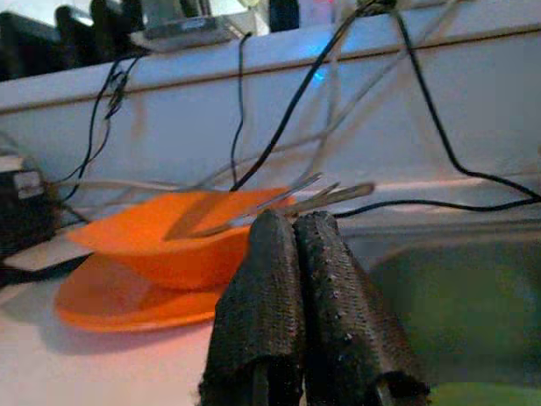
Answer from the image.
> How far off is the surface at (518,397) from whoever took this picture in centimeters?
around 34.2 cm
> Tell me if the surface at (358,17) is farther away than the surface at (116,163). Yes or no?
no
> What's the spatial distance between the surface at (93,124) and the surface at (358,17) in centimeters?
around 38.1 cm
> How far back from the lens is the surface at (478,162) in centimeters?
around 42.6 cm
